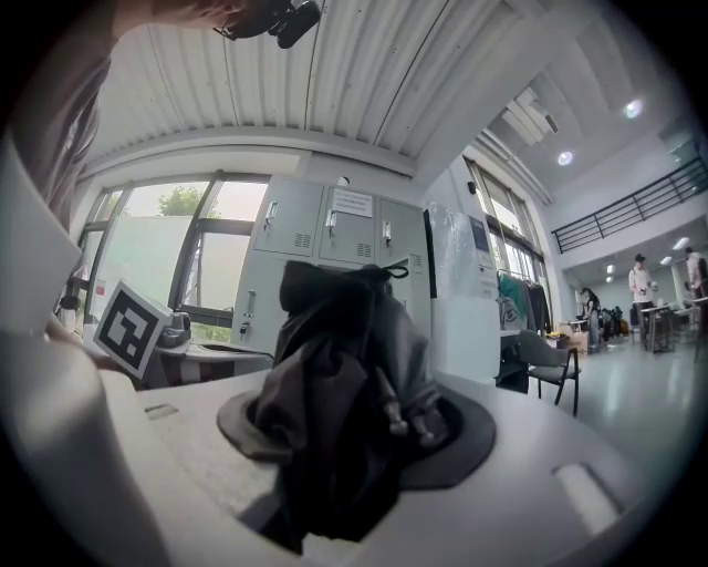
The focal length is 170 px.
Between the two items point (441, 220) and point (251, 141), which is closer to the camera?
point (441, 220)

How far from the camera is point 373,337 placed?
84mm

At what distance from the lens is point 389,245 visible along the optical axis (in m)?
0.840

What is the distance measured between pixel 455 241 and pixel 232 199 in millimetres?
2037

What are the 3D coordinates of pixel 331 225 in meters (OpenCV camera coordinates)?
(-0.115, -0.277, 0.780)

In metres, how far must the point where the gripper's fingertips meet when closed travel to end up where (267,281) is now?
0.651

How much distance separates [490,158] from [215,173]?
5.131 m

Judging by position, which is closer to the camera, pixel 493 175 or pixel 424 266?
pixel 424 266

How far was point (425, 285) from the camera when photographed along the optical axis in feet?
2.782

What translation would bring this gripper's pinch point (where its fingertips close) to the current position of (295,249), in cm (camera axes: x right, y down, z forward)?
(-25.5, -19.9, 60.3)

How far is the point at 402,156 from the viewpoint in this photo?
5.133 ft

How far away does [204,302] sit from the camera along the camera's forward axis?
110.3 cm

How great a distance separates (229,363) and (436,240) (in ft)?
3.562

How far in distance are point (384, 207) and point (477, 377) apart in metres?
1.098

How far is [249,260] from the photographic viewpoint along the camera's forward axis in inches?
25.35

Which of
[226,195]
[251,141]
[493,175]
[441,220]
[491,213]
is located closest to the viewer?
[441,220]

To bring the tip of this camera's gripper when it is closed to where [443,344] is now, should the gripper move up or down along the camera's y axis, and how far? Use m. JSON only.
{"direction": "down", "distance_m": 0.256}

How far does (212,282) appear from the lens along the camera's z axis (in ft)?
3.815

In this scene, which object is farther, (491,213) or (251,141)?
(491,213)

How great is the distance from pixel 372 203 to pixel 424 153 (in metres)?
1.296

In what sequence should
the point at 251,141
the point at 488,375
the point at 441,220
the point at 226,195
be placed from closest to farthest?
the point at 488,375 → the point at 441,220 → the point at 251,141 → the point at 226,195

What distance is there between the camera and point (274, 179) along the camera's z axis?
0.759 meters

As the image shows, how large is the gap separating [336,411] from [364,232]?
82.2 centimetres

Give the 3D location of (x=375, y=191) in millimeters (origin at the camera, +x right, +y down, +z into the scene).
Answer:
(195, -876, 1474)

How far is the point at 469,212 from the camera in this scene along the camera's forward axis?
1.829 meters

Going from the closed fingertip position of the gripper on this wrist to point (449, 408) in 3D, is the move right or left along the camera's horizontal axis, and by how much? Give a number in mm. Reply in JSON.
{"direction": "right", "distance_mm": 51}

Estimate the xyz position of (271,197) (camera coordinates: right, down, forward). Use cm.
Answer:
(-41.8, -42.5, 73.3)
